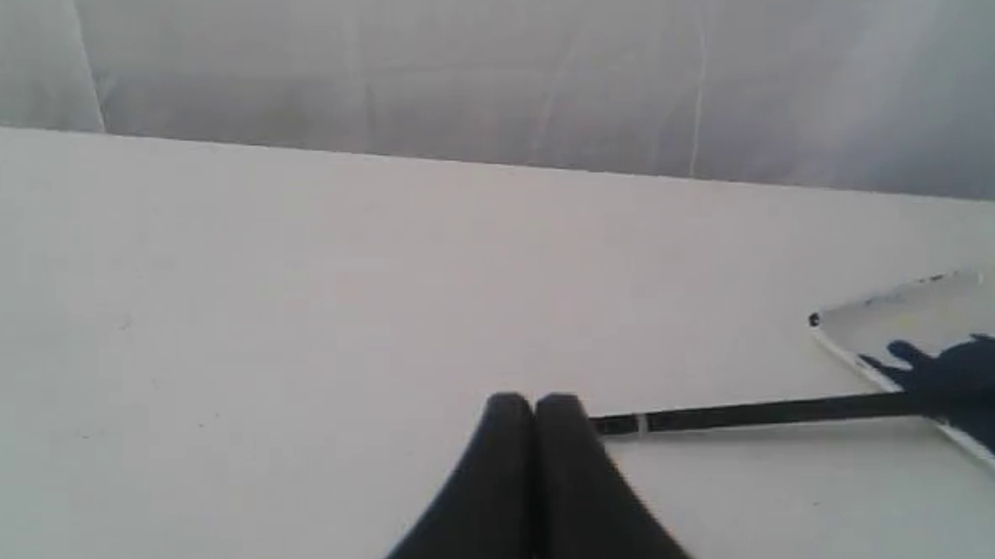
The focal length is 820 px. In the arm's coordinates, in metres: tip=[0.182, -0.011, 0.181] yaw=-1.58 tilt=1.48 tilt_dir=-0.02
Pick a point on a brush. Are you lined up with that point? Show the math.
Brush: at (757, 412)
Going straight down, the gripper lands: below the picture
Error right in the picture ≈ 0.142 m
Error up in the picture ≈ 0.251 m
Picture right, in the arm's axes = (cos(yaw), sin(yaw)) = (cos(-1.58), sin(-1.58)) = (-0.009, -1.000)
Picture up, in the arm's axes = (-sin(yaw), cos(yaw)) = (1.000, -0.009)
Move = error right × picture right + error up × picture up = 0.142 × (-0.009, -1.000) + 0.251 × (1.000, -0.009) = (0.250, -0.144) m
New position = tip + move = (0.182, -0.011) + (0.250, -0.144) = (0.432, -0.155) m
Distance to move = √(0.250² + (-0.144)²) = 0.289 m
Lined up (within 0.02 m)? 0.289 ≥ 0.02, so no
